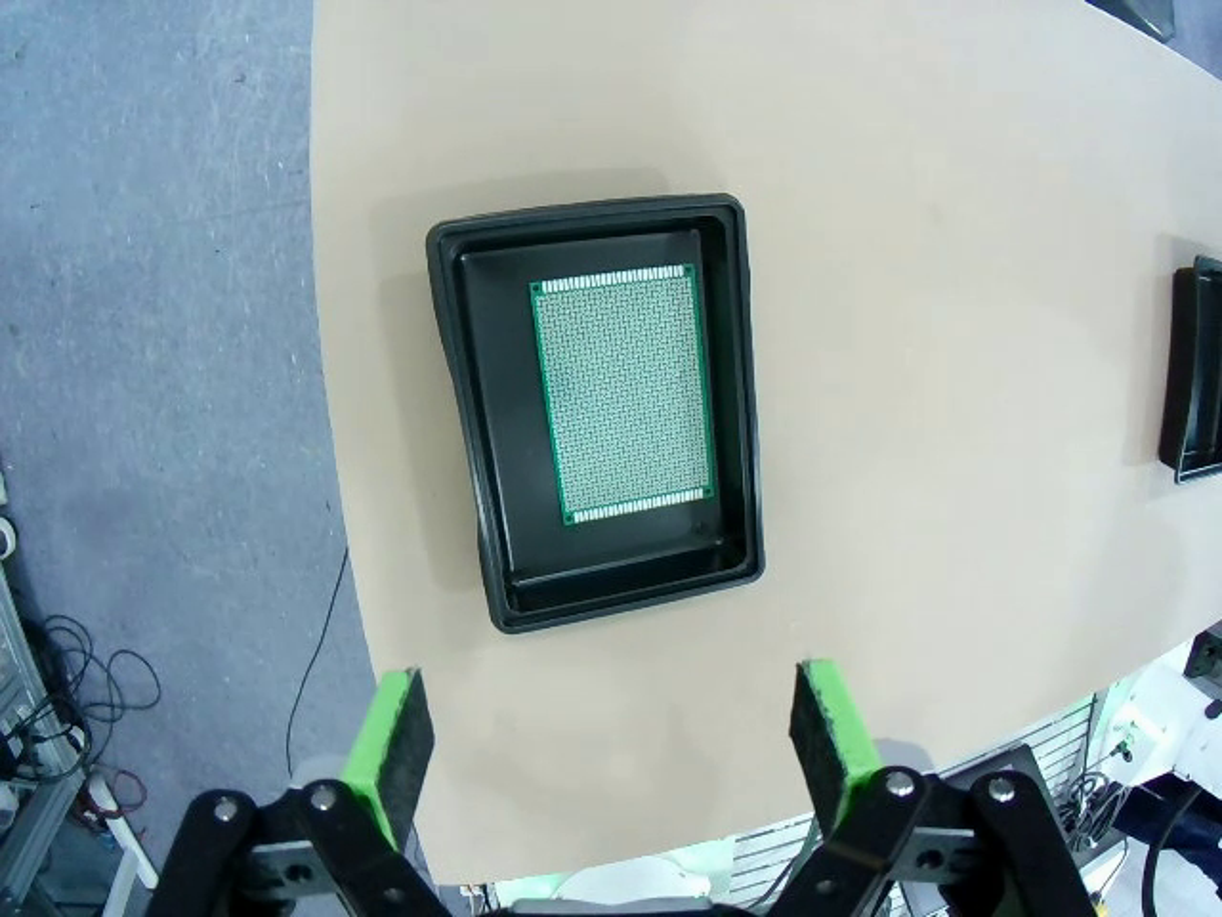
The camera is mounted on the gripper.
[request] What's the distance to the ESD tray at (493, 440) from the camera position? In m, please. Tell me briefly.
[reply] Measured from the camera, the ESD tray at (493, 440) is 0.320 m away.
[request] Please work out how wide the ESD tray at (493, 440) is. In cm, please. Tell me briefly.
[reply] The physical width of the ESD tray at (493, 440) comes out to 13.1 cm.
